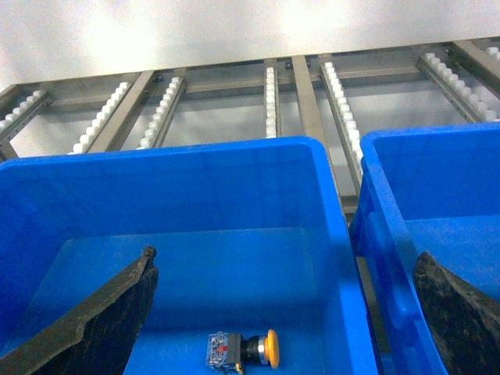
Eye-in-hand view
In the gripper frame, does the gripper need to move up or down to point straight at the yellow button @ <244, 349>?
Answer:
To aim directly at the yellow button @ <244, 349>, the end effector must shift, in its own frame, down.
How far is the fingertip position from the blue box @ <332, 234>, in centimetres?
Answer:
The fingertips are 19.5 cm from the blue box @ <332, 234>.
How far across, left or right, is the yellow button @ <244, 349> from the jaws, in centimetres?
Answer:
Around 2.5 cm to the left.
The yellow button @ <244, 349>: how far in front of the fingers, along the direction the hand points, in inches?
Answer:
Approx. 5.5 in.
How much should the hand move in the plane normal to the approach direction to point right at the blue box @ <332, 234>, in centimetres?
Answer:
The alignment correction needed for the blue box @ <332, 234> in the tool frame is 5.8 cm to the right and 10.4 cm down.
